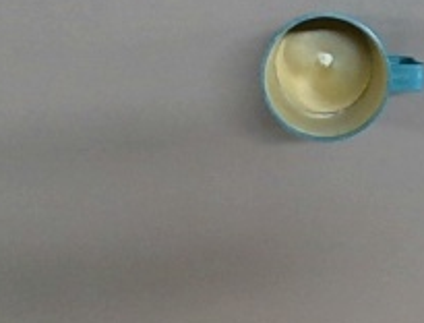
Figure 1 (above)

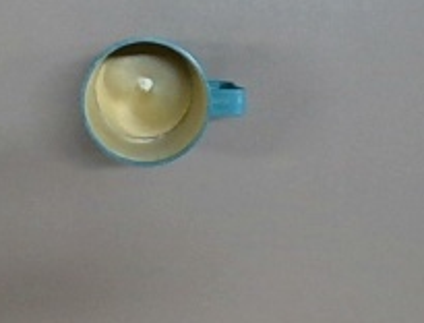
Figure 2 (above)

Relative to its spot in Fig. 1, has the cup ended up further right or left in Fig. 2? Left
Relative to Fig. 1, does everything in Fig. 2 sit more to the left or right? Left
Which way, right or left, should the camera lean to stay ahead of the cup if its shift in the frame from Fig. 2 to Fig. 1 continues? Right
